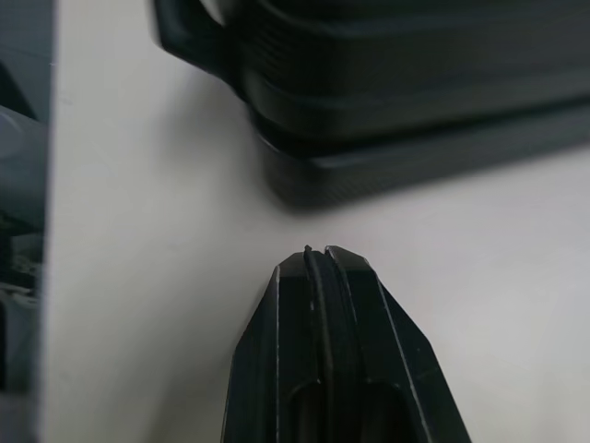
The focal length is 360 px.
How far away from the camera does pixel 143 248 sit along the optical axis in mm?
107

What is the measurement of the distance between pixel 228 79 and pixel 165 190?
0.157 feet

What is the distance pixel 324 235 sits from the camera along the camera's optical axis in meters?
0.109

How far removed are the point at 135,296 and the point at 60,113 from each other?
0.262 ft

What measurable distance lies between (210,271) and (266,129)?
0.042 metres

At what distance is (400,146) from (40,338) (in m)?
0.106

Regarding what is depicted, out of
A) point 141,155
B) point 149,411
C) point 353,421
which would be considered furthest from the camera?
point 141,155

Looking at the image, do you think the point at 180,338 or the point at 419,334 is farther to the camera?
the point at 180,338

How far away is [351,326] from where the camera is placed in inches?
2.45

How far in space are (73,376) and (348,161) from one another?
87 mm

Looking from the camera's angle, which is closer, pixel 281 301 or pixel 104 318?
pixel 281 301

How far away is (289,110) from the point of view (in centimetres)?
7.5

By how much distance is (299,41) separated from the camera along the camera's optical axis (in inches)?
2.33

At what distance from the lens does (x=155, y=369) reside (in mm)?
90

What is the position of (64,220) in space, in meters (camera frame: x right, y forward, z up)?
(-0.070, 0.110, 0.001)

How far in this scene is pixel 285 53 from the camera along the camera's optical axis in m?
0.062

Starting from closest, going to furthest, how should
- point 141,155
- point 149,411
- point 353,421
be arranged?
1. point 353,421
2. point 149,411
3. point 141,155

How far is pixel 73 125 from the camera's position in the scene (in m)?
0.131

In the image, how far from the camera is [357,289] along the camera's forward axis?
0.069 meters

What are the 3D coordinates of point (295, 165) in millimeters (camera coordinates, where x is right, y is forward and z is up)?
(0, 92, 14)

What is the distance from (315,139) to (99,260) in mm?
71

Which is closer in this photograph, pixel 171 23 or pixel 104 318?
pixel 171 23

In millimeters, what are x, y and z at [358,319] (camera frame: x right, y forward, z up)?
(11, 63, -17)
